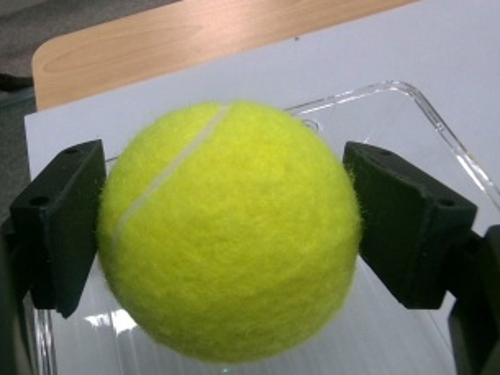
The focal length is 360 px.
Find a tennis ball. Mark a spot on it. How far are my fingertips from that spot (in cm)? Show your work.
Where the fingertips would meet: at (215, 181), depth: about 10.8 cm
Tennis ball: at (230, 213), depth: about 7.8 cm
Ahead = object depth - fingertip depth = 7.8 - 10.8 = -3.0 cm
Right of the fingertips: about 0.2 cm
Down from the fingertips: about 0.8 cm
Total distance = sqrt(ahead^2 + right^2 + down^2) = sqrt((-3.0)^2 + 0.2^2 + 0.8^2) = 3.1 cm
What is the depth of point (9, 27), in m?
1.325
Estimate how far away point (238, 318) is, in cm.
8.1
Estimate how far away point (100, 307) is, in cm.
18.2
